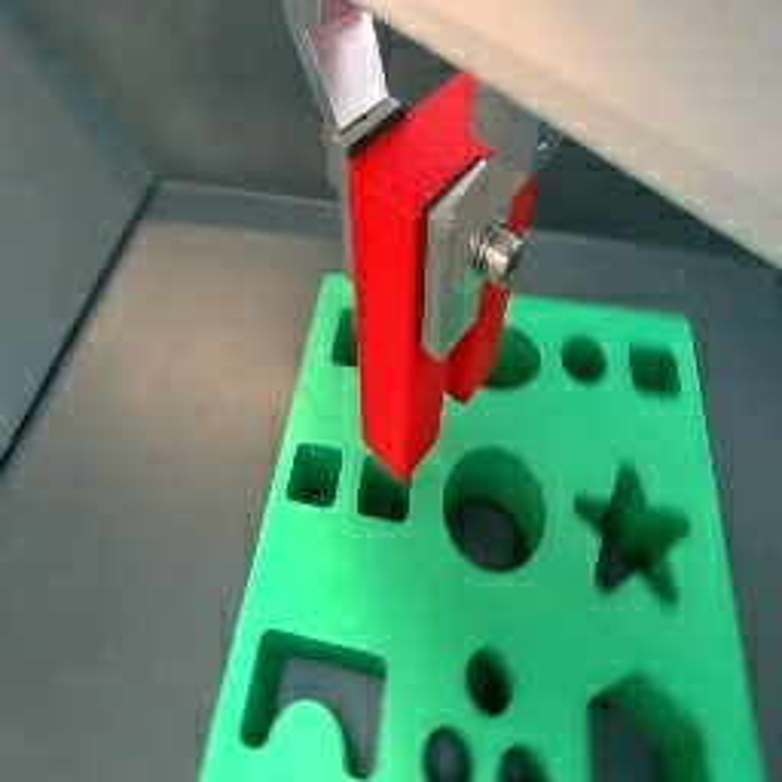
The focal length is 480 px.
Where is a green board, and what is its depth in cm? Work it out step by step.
Location: (554, 569)
Opposite edges: (264, 529), (719, 529)
Span in the image = 719 − 264 = 455 px
Physical span ≈ 22.9 cm
Distance from the camera = focal length × physical span / span in the image = 480 × 22.9 / 455 = 24.2 cm
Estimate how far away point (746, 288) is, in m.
0.36
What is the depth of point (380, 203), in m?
0.12
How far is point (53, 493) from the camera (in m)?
0.32
